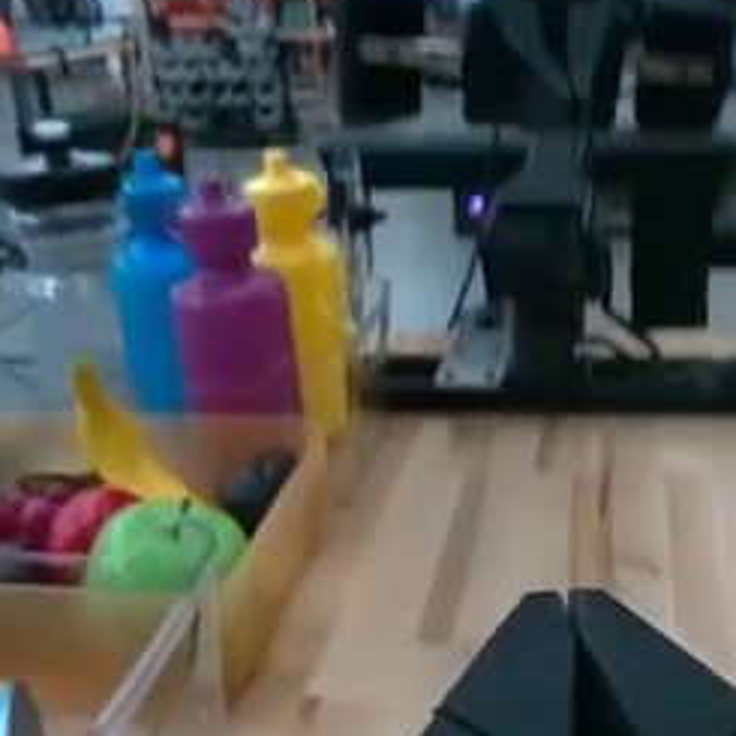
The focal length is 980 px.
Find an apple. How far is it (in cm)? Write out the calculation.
Location: (166, 539)
Opposite edges: (97, 545), (244, 545)
Size in the image = 244 − 97 = 147 px
Actual size ≈ 6.7 cm
Depth = focal length × actual size / size in the image = 980 × 6.7 / 147 = 44.7 cm
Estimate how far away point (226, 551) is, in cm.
45.2
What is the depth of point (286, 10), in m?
4.56
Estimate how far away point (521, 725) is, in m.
0.07
